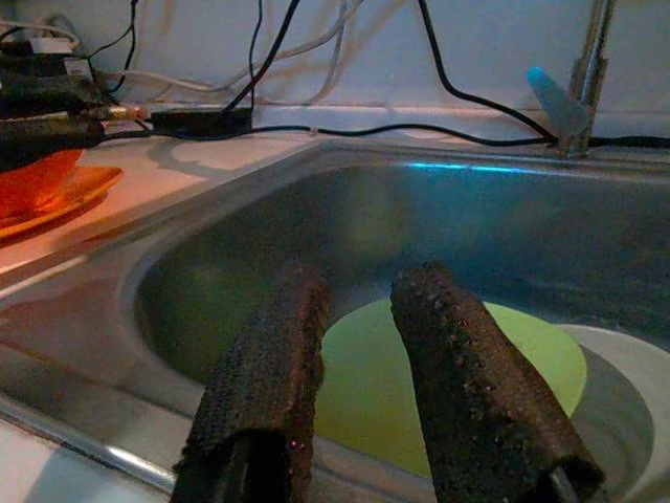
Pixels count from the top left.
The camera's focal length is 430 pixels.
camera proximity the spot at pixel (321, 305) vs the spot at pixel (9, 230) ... the spot at pixel (321, 305)
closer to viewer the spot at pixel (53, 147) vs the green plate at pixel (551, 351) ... the spot at pixel (53, 147)
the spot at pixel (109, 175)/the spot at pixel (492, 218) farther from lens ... the spot at pixel (492, 218)
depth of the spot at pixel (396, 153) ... 45cm
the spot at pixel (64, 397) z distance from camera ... 14cm
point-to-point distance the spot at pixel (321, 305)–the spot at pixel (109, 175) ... 29cm
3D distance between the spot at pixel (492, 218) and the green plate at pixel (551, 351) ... 16cm
